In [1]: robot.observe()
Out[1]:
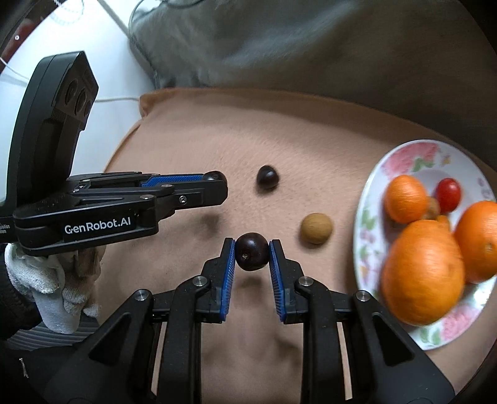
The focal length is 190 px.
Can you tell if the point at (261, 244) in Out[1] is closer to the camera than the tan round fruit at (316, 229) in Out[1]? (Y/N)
Y
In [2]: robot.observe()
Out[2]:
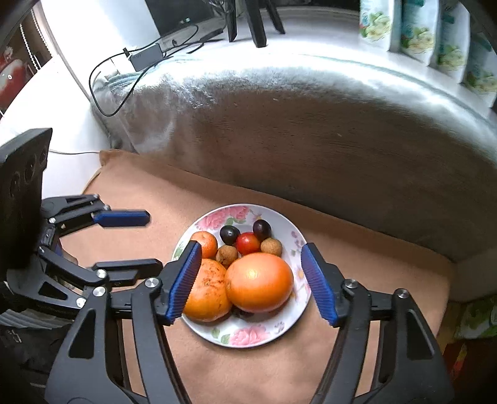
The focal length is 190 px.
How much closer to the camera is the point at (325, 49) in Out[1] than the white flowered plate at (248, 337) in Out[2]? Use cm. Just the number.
4.7
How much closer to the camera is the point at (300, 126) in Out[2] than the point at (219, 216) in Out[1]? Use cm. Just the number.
4.9
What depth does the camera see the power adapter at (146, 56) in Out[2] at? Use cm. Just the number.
25.6
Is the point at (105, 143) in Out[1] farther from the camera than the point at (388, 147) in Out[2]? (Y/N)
Y
